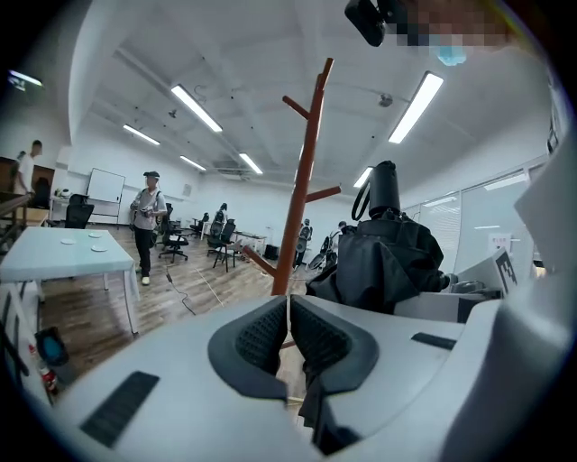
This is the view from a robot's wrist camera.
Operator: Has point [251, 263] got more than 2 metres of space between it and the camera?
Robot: Yep
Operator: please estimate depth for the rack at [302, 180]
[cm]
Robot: 36.4
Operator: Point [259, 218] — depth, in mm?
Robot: 5578
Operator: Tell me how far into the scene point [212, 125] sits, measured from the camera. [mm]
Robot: 2432
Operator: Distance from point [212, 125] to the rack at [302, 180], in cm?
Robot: 348.2
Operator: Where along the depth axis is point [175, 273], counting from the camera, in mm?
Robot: 2291
